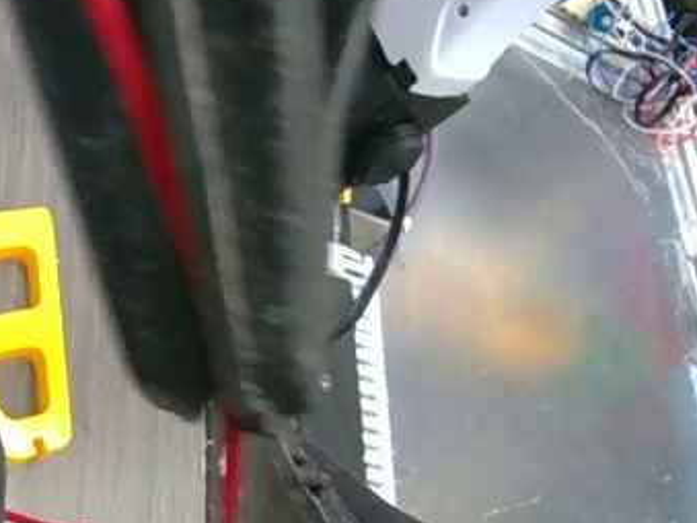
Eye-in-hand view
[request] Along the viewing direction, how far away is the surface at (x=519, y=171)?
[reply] around 78.0 centimetres
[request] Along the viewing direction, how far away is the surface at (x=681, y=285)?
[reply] around 86.4 centimetres
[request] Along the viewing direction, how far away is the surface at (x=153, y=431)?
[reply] around 44.8 centimetres
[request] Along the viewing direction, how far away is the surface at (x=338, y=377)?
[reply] around 54.5 centimetres
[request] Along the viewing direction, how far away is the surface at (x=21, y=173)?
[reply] around 46.5 centimetres
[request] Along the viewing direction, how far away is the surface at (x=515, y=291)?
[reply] around 70.1 centimetres
